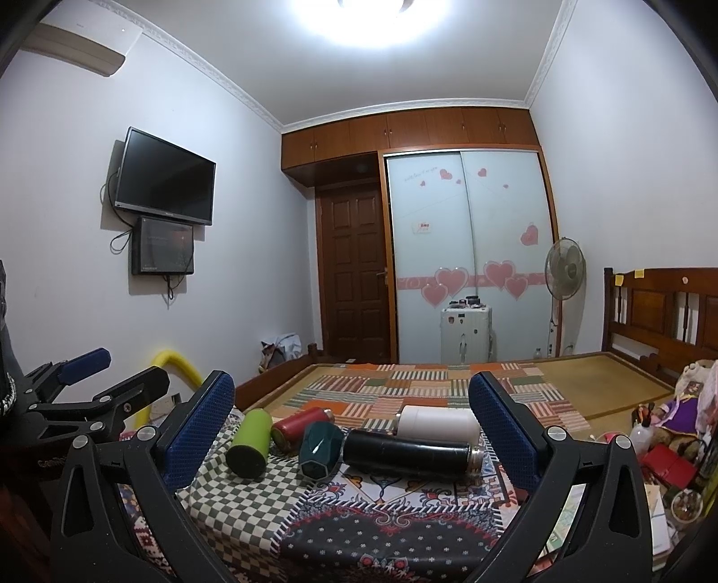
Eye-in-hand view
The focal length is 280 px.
Out of the red cup at pixel (298,425) and the white cup at pixel (437,424), the one further from the camera is the red cup.
Looking through the camera, the long black flask at pixel (411,453) is about 0.34 m away.
Of the dark teal faceted cup at pixel (321,451) and the spot at pixel (269,280), the one sitting further away is the spot at pixel (269,280).
From where the picture was taken, the lime green cup at pixel (249,441) is about 0.37 m away.
The camera's distance to the spot at pixel (430,67) comes out to 1.55 m.
